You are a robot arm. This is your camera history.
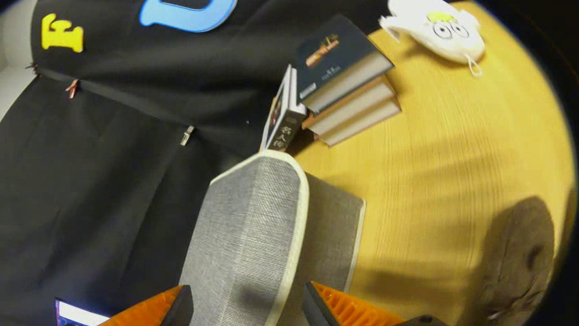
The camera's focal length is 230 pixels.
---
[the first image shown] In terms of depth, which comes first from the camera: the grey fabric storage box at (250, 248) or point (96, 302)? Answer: grey fabric storage box at (250, 248)
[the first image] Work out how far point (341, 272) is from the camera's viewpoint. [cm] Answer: 25.3
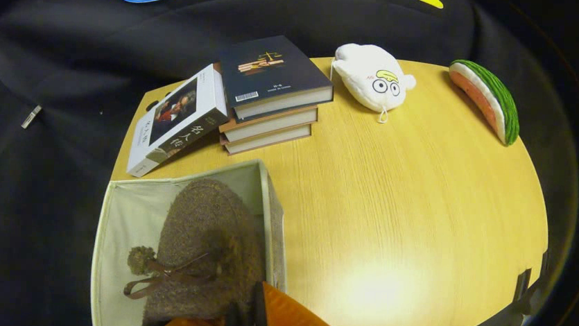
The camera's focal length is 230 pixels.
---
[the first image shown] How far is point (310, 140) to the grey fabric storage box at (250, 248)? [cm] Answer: 37.4
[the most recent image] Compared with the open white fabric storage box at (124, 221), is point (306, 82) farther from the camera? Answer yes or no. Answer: Yes
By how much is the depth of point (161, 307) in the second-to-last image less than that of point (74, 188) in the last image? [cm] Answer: 48.9
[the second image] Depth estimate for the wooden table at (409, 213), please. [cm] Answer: 33.6
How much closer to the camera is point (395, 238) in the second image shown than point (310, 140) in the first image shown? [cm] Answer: 20.2
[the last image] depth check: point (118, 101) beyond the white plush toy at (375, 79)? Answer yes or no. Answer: Yes
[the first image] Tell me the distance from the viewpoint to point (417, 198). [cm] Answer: 25.9
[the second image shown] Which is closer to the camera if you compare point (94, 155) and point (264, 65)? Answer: point (264, 65)
